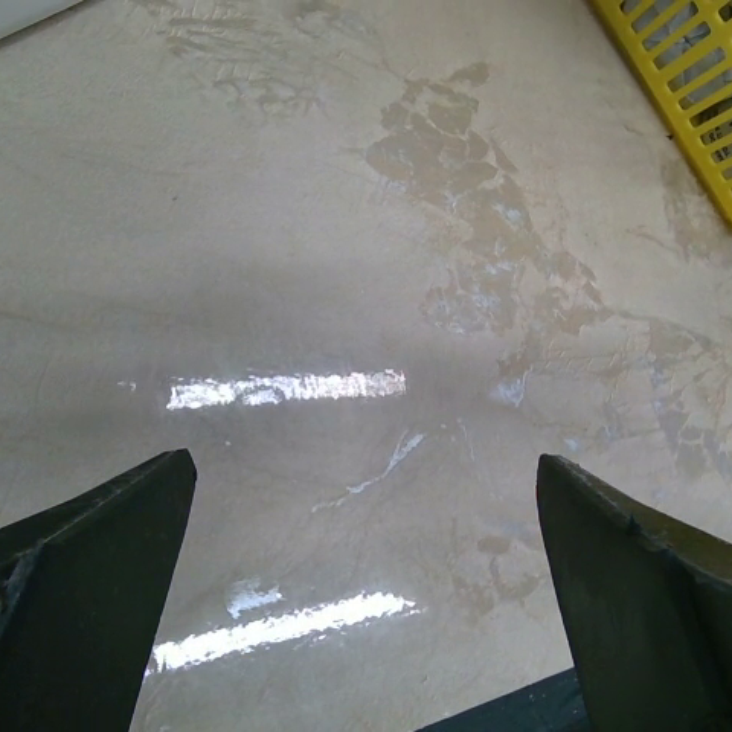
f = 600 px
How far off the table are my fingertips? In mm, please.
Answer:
About 106 mm.
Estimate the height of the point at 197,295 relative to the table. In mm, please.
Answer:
About 0 mm.
